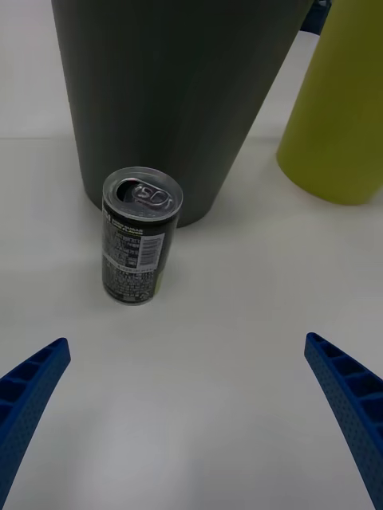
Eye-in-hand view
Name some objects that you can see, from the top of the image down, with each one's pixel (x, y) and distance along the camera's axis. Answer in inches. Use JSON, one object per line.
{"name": "dark gray trash bin", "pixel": [177, 88], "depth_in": 8.3}
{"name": "black soda can", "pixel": [141, 206], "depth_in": 7.9}

